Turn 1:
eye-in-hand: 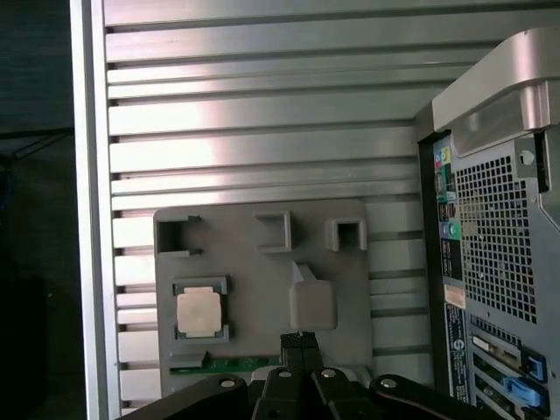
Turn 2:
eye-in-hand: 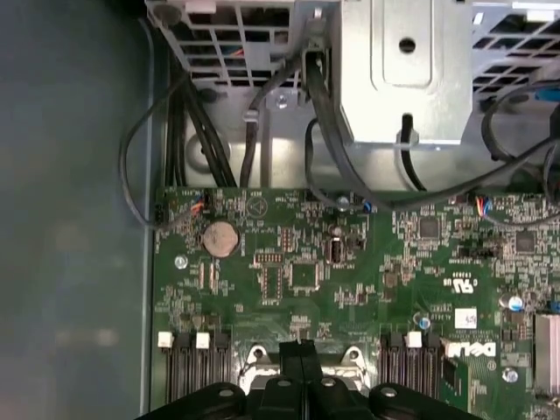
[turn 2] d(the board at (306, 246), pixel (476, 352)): 118mm.
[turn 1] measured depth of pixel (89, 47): 374mm.
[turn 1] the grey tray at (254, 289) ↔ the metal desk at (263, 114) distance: 183mm.
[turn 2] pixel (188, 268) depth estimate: 203mm.
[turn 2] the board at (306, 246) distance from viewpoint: 204mm.
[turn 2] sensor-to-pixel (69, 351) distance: 126mm.
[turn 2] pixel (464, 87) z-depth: 125mm.
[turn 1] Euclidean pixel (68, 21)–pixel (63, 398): 1343mm.
